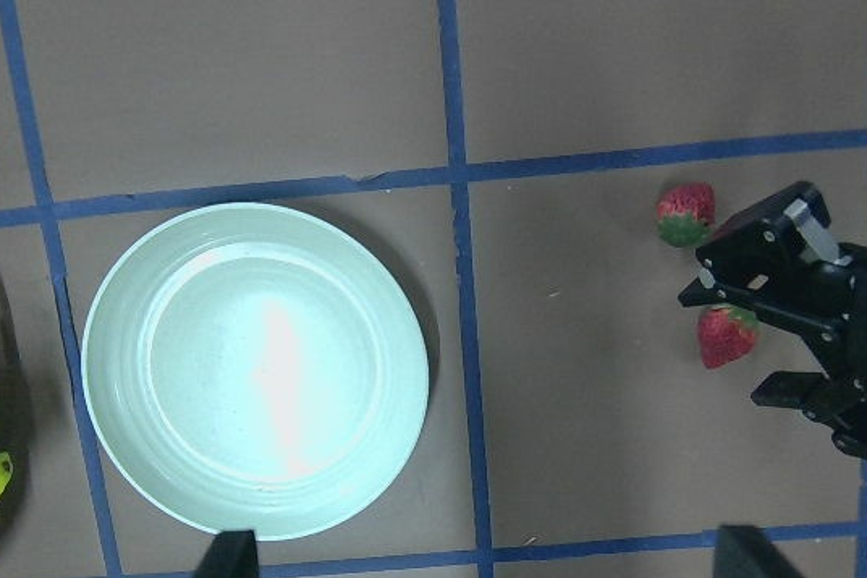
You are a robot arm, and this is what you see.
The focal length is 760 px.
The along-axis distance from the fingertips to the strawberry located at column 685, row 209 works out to 27.2 centimetres.
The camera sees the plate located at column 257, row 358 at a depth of 44.7 centimetres.
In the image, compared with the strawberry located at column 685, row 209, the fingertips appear lower.
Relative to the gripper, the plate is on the left.
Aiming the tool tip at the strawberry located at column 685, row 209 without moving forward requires 12.0 centimetres to the right and 6.6 centimetres up.
